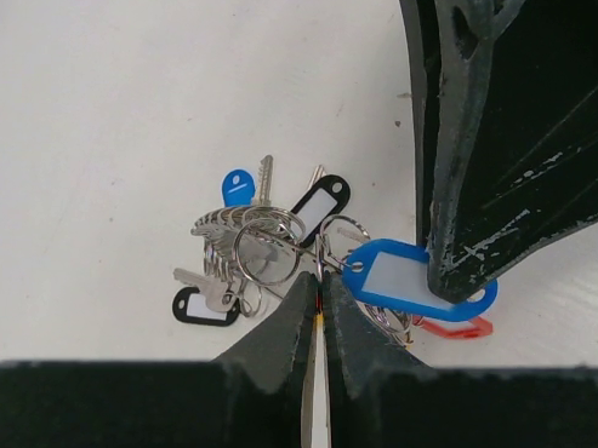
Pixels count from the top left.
Behind the surface at (330,217), at a greater camera distance, sits the surface at (10,317), by 4 in.
Weighing the surface at (495,351) against the surface at (155,216) for camera distance, the nearer is the surface at (495,351).
A straight line from the surface at (495,351) to the surface at (427,61) would be 6 in long.
Between the surface at (303,337) and the surface at (524,211), the one lying at greater depth is the surface at (524,211).
The camera sees the surface at (427,61) at a depth of 4 in.
distance from the surface at (155,216) to the surface at (10,317) is roughly 6 in
